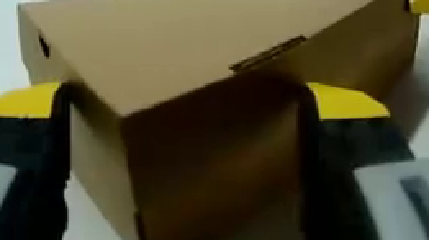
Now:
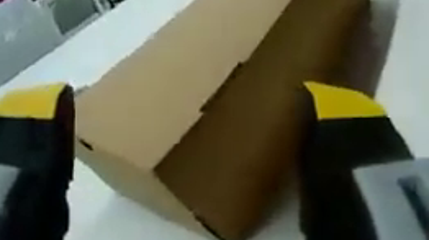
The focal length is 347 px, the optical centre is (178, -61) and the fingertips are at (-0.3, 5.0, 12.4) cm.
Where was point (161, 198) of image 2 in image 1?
[109, 170]
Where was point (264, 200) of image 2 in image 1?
[217, 230]
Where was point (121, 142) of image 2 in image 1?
[95, 63]
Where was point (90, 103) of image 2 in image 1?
[78, 10]
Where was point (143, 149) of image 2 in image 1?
[120, 90]
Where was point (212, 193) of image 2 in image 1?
[167, 197]
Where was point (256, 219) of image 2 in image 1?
out of view
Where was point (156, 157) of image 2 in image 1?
[133, 106]
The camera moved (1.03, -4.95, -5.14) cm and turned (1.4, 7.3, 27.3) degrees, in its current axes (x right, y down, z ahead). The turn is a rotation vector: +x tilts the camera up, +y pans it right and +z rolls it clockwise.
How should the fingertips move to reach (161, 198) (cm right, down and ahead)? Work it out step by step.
Same point in image 1: (109, 170)
Lens distortion: too large to triangulate
Depth by eye ≈ 15.2 cm
Right of the camera ≈ -1.0 cm
Down from the camera ≈ 14.3 cm
From the fingertips = (right, down, depth) - fingertips = (-1.0, 14.3, 15.2) - (-0.3, 5.0, 12.4) = (-0.7, 9.3, 2.8) cm
Between the fingers? no
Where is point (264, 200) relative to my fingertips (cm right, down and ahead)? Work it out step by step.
Same point in image 1: (217, 230)
Lens distortion: too large to triangulate
Depth by eye ≈ 17.0 cm
Right of the camera ≈ 5.5 cm
Down from the camera ≈ 16.7 cm
From the fingertips = (right, down, depth) - fingertips = (5.5, 16.7, 17.0) - (-0.3, 5.0, 12.4) = (5.8, 11.7, 4.6) cm
Between the fingers? no
